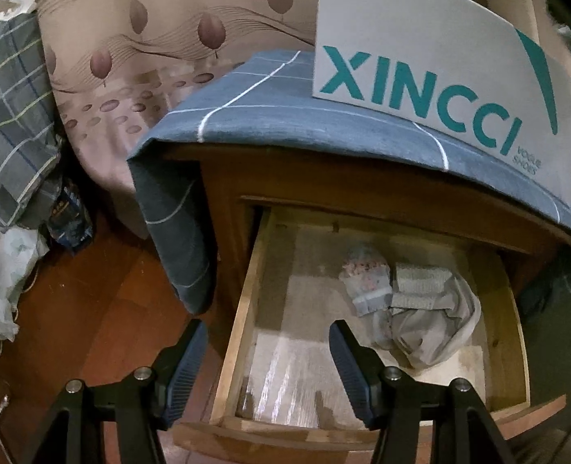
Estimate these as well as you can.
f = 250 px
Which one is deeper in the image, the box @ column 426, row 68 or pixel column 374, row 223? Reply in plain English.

Depth comparison of pixel column 374, row 223 and the box @ column 426, row 68: the farther is pixel column 374, row 223.

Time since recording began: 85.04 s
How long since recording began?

It has been 85.04 s since recording began.

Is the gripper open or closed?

It's open.

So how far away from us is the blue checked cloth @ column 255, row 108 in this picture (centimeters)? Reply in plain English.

The blue checked cloth @ column 255, row 108 has a depth from the camera of 13.1 cm.

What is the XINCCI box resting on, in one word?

Cloth

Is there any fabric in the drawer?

Yes, there is.

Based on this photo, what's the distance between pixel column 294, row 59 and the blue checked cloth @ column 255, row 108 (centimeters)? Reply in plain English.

The straight-line distance between pixel column 294, row 59 and the blue checked cloth @ column 255, row 108 is 28.0 cm.

